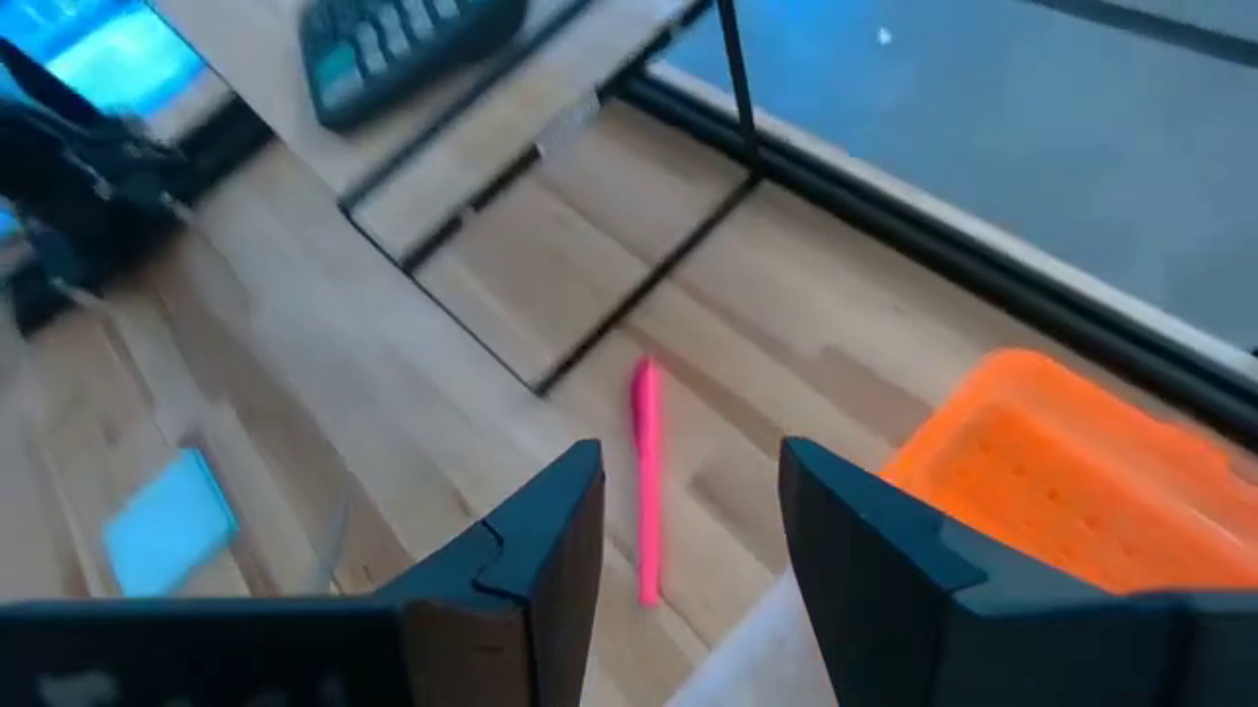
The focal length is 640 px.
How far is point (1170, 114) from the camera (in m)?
1.162
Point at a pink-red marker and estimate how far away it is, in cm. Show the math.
Location: (643, 374)
Edge pixels: (644, 358), (653, 605)
Size in the image = sqrt((653 - 644)^2 + (605 - 358)^2) = 247 px
True size: about 13.7 cm
Distance = focal length * true size / size in the image = 640 * 13.7 / 247 = 35.5 cm
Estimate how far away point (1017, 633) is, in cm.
5.0
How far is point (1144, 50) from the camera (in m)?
1.238
